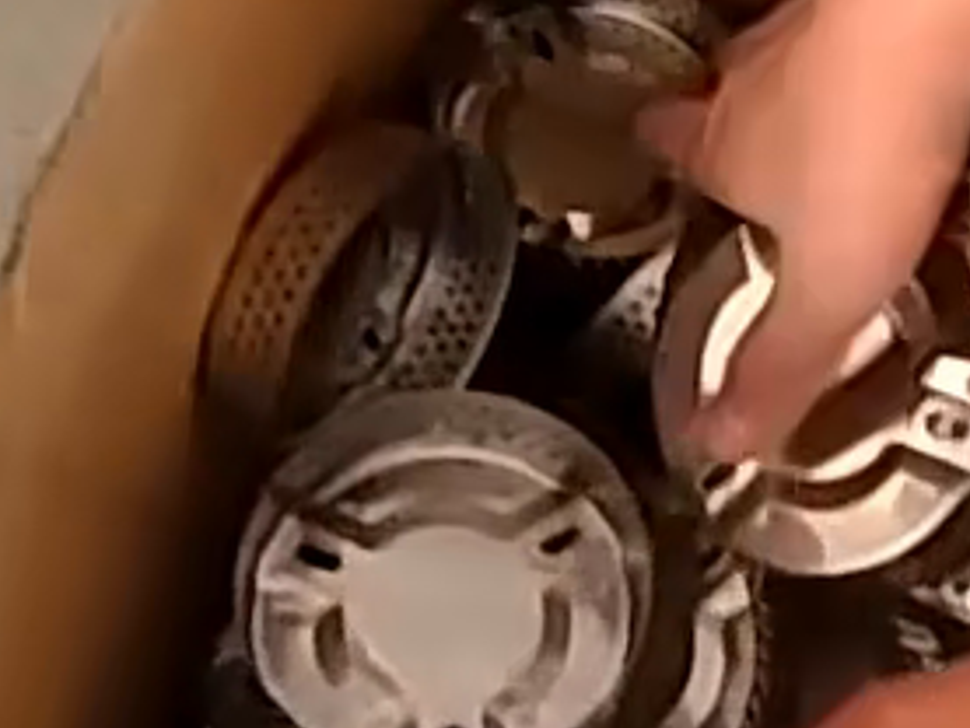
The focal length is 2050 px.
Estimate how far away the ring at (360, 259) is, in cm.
58.6
